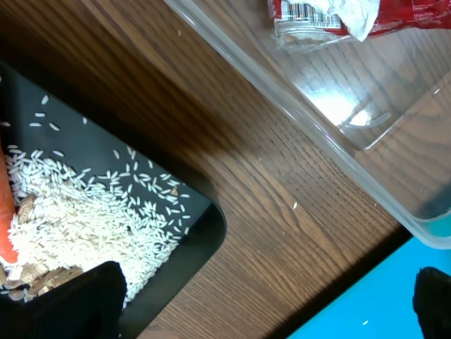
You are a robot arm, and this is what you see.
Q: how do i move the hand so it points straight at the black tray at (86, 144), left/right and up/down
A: 115 mm left, then 4 mm up
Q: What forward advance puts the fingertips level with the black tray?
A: 106 mm
